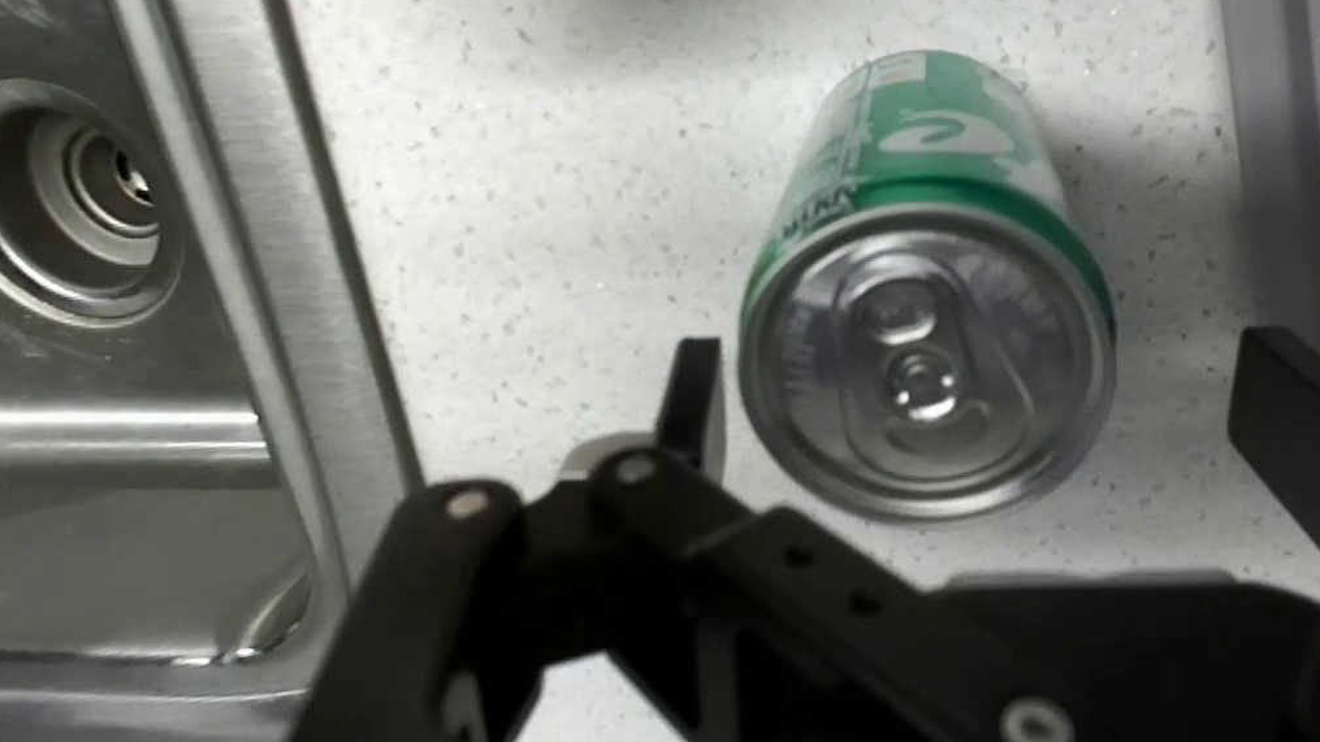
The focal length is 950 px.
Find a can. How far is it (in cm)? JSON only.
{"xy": [927, 315], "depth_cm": 13.4}
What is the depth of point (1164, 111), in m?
0.219
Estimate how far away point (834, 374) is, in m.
0.140
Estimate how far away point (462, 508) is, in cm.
10.5
